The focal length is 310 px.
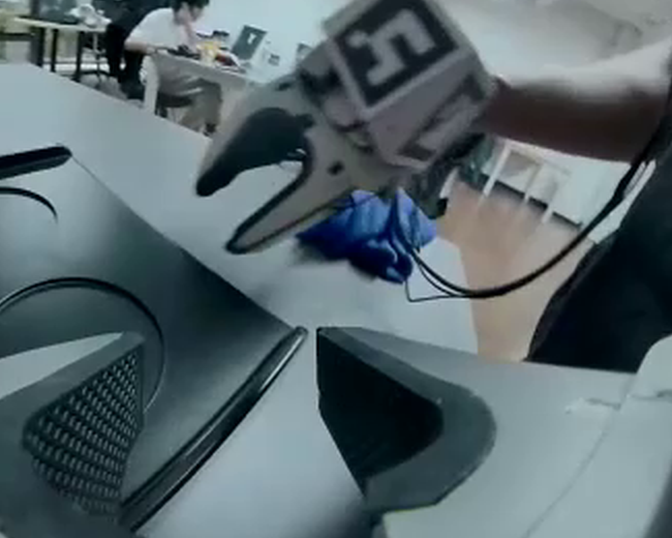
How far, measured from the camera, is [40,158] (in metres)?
0.158

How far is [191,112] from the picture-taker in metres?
1.756

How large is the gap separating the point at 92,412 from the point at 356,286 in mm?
306

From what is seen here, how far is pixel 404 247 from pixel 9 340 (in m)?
0.376

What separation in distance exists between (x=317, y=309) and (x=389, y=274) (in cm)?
11.9

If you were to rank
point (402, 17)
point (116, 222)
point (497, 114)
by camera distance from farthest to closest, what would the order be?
point (497, 114)
point (116, 222)
point (402, 17)

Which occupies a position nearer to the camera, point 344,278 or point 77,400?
point 77,400

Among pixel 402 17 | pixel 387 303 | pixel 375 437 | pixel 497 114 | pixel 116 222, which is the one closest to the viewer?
pixel 375 437

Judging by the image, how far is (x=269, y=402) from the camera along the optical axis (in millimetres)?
219

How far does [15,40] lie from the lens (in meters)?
1.546

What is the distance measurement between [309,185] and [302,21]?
488.1 centimetres

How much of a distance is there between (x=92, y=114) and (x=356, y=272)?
53.3 cm

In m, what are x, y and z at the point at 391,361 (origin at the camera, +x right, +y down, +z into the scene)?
(0.017, 0.027, 0.101)

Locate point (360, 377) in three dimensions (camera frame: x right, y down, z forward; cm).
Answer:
(0.8, 3.4, 10.4)

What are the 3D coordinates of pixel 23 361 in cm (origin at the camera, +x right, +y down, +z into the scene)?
(-8.2, 3.4, 6.2)

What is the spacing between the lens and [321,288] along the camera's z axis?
1.099 feet

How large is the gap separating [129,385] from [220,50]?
1792mm

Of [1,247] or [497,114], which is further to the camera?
[497,114]

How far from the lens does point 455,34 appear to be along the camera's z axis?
119 millimetres

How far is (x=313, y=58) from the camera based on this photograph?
154 millimetres

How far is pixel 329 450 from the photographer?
21.5 cm

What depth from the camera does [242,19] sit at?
3.583 metres
